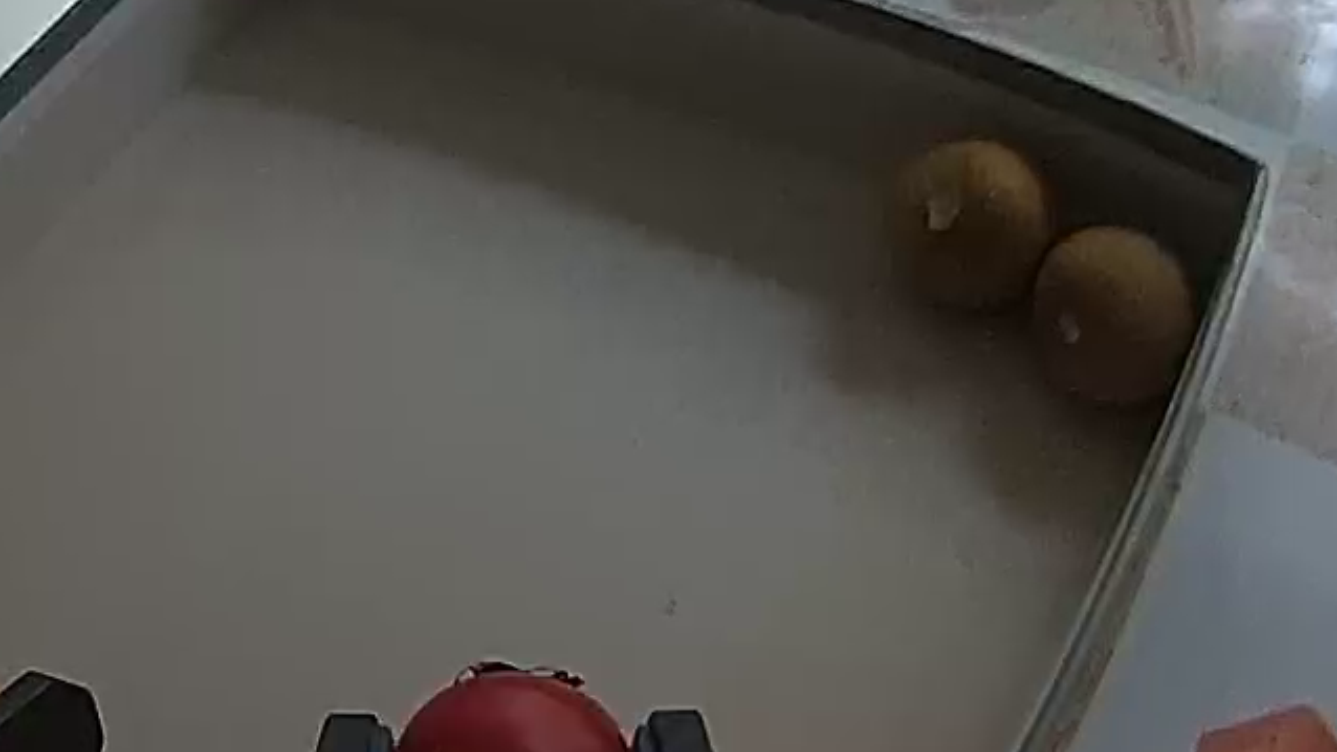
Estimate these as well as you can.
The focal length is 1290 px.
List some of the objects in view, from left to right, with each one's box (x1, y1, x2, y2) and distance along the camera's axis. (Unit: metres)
brown round fruit: [889, 138, 1054, 310]; 0.178 m
brown round fruit: [1033, 226, 1197, 406]; 0.166 m

